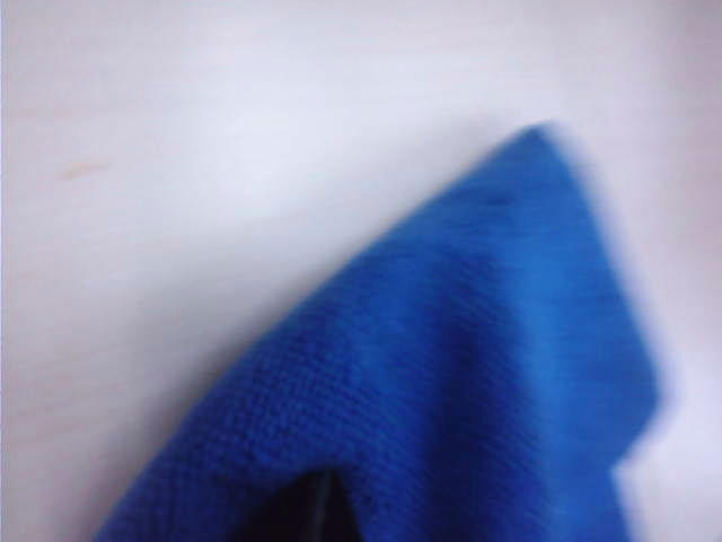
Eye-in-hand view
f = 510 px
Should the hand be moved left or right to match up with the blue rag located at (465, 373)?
Right, I think.

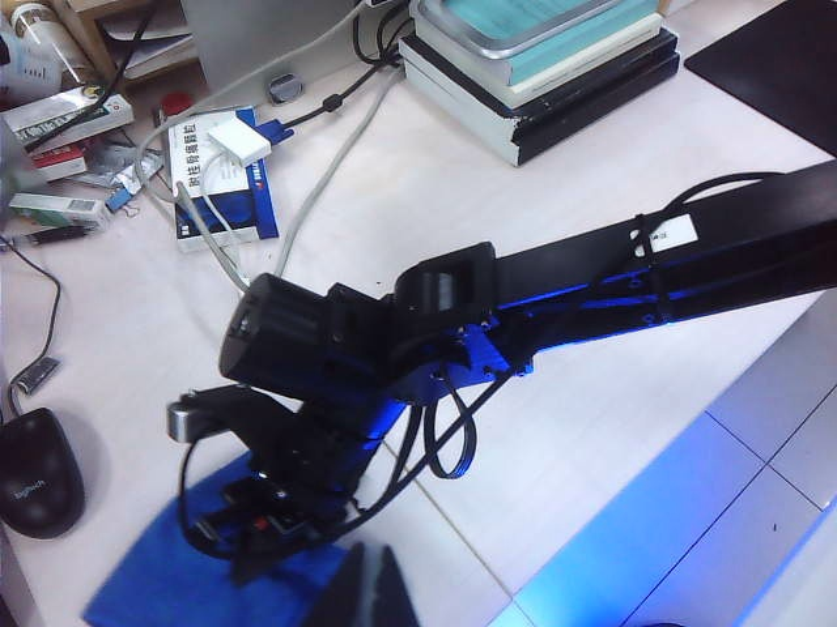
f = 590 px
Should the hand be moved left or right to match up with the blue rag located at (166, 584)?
Left, I think.

